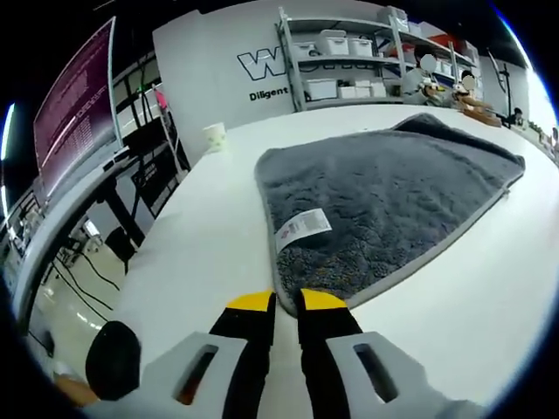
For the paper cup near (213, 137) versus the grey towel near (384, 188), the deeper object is the paper cup.
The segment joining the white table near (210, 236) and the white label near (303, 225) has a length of 11.1 centimetres.
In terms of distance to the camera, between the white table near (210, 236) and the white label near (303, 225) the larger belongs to the white table.
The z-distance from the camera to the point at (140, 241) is 33.3 centimetres.
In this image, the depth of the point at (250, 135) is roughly 62.9 centimetres.
